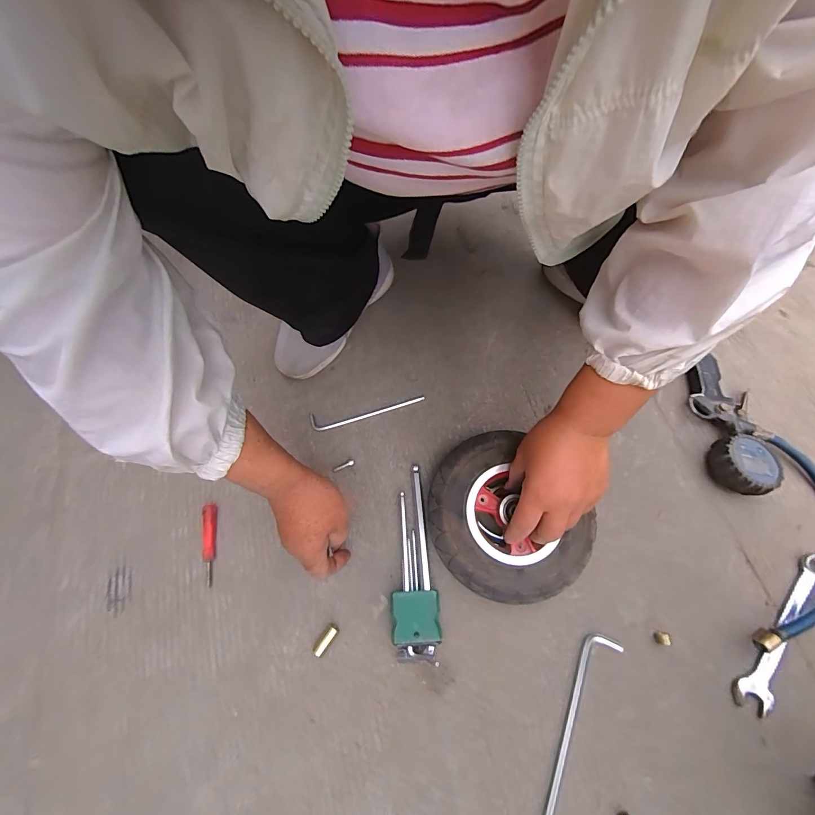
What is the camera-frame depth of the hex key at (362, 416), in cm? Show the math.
Edge pixels: (309, 420), (424, 400)
True size across the view ≈ 15.9 cm
Apparent size = √((424 − 309)² + (420 − 400)²) = 117 px
Focal length ≈ 370 px
Depth = focal length × true size ÷ apparent size = 370 × 15.9 ÷ 117 = 50.3 cm
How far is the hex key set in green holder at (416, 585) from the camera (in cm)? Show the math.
Edge pixels: (412, 465), (424, 659)
True size across the view ≈ 22.2 cm
Apparent size = √((424 − 412)² + (659 − 465)²) = 194 px
Depth = focal length × true size ÷ apparent size = 370 × 22.2 ÷ 194 = 42.3 cm
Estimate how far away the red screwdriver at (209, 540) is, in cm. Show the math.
Edge pixels: (211, 503), (208, 586)
True size across the view ≈ 9.9 cm
Apparent size = √((211 − 208)² + (586 − 503)²) = 83 px
Depth = focal length × true size ÷ apparent size = 370 × 9.9 ÷ 83 = 44.1 cm
